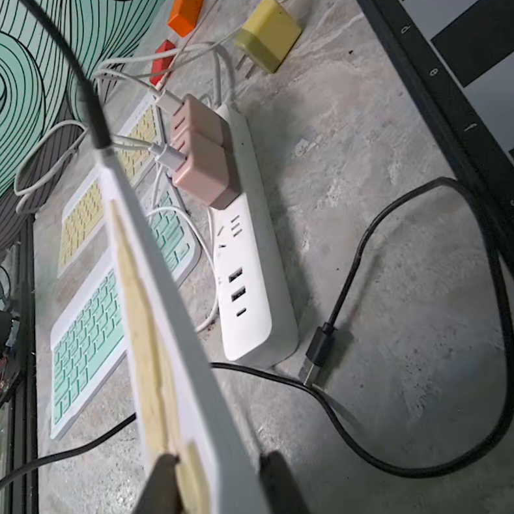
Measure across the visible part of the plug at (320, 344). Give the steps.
Real size ≈ 3.5 cm
Opposite edges: (303, 383), (331, 323)
Size in the image = √((331 - 303)² + (383 - 323)²) = 66 px
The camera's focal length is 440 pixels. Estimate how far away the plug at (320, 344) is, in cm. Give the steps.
Distance = focal length × real size / size in the image = 440 × 3.5 / 66 = 23.3 cm
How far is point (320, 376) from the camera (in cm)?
24.1
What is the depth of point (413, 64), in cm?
21.9
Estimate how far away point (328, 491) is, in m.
0.214
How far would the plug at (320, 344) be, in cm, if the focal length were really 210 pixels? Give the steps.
Distance = focal length × real size / size in the image = 210 × 3.5 / 66 = 11.1 cm
